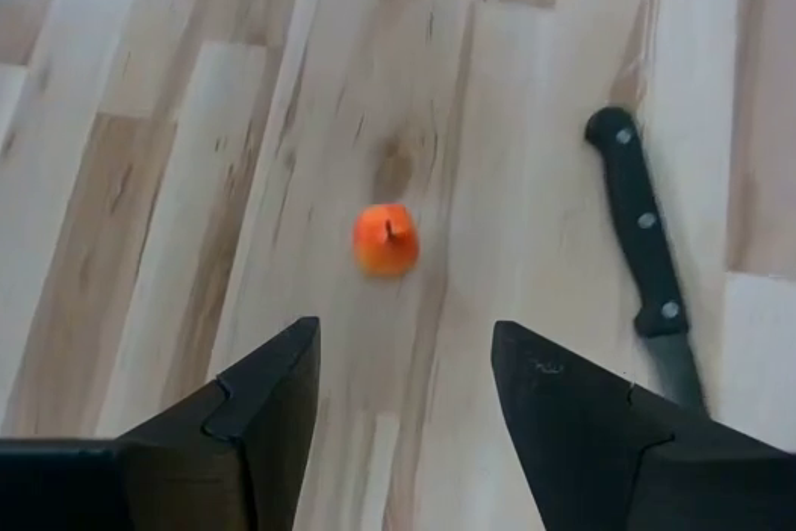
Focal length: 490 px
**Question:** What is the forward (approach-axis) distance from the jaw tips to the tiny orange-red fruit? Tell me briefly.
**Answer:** Estimated 9.6 cm.

